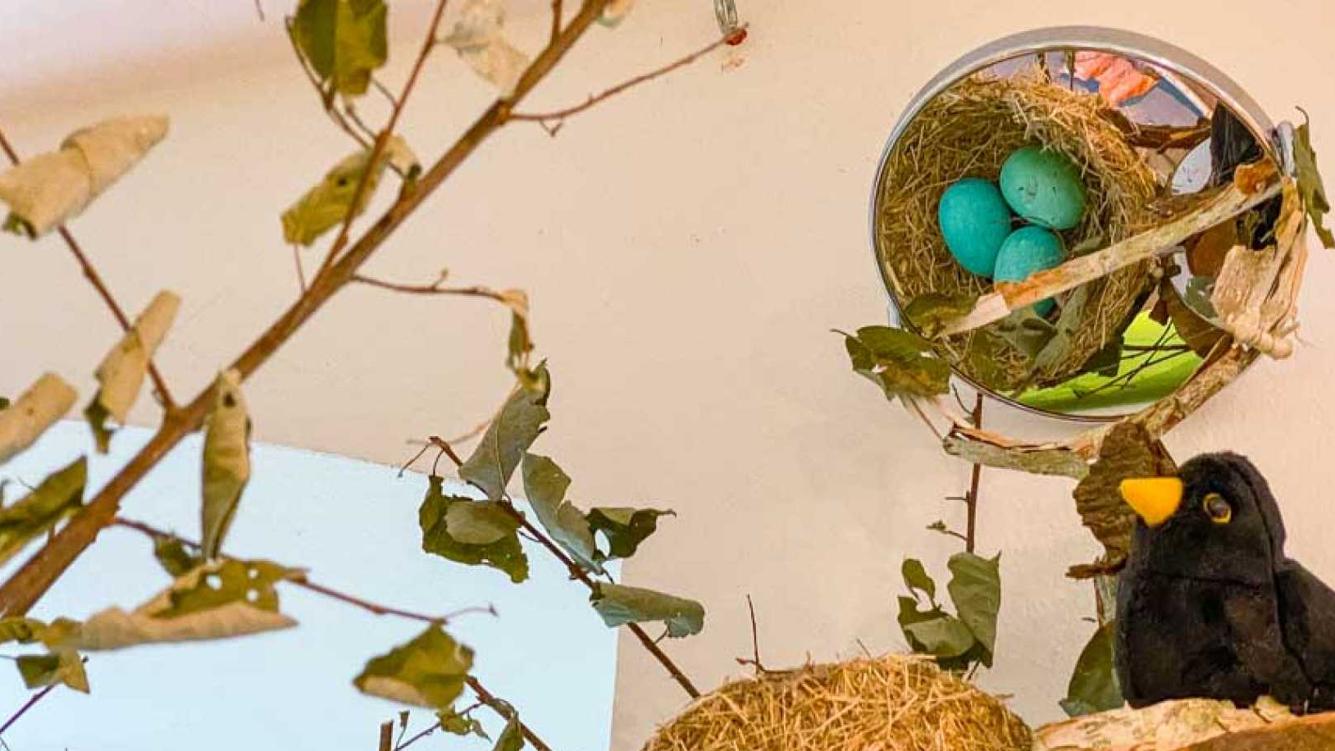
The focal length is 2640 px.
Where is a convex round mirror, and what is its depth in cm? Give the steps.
Location: (1071, 200)
Edge pixels: (918, 330), (1233, 84)
Size in the image = sqrt((1233 - 918)^2 + (330 - 84)^2) = 400 px
Actual size: about 19.5 cm
Distance from the camera = focal length * actual size / size in the image = 2640 * 19.5 / 400 = 128.7 cm
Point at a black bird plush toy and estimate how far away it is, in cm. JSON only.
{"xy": [1233, 603], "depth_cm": 104.2}
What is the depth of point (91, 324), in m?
1.589
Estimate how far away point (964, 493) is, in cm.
134.7
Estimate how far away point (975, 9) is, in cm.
153.0
